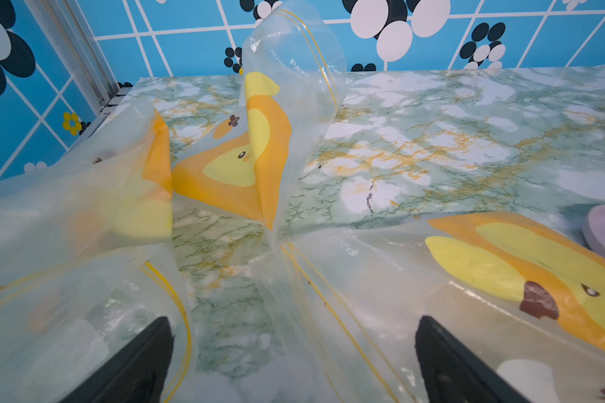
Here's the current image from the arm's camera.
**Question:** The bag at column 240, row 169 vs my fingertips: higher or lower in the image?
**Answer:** higher

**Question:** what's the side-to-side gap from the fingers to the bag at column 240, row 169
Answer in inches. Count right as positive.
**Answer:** -1.4

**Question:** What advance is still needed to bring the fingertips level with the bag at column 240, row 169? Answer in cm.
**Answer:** 11.2

